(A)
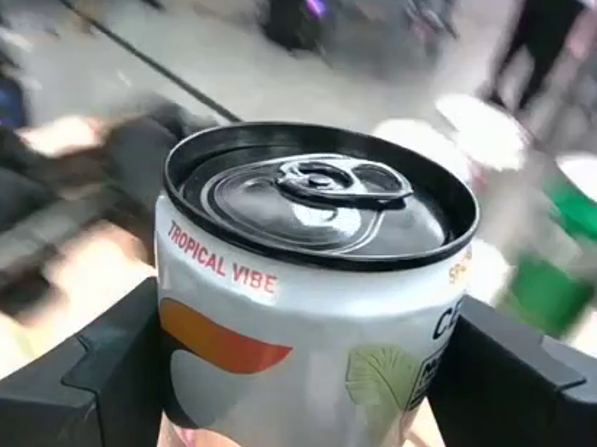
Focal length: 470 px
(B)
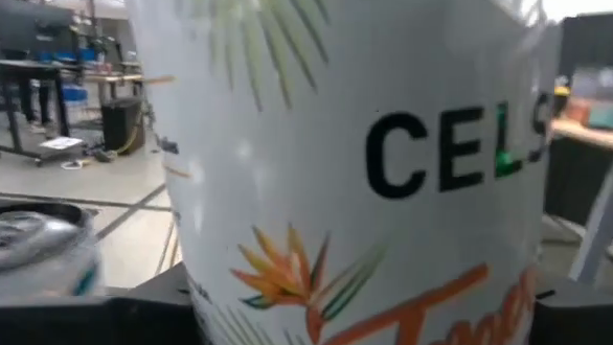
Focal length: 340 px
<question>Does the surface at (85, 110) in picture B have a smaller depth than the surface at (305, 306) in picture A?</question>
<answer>Nope.</answer>
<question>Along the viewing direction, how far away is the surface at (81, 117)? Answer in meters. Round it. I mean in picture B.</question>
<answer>3.9</answer>
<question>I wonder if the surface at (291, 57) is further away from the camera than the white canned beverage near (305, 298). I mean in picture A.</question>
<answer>Yep.</answer>
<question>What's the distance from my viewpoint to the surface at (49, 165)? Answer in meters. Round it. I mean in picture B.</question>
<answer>3.3</answer>
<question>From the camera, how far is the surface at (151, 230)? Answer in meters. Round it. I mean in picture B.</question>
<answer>2.4</answer>
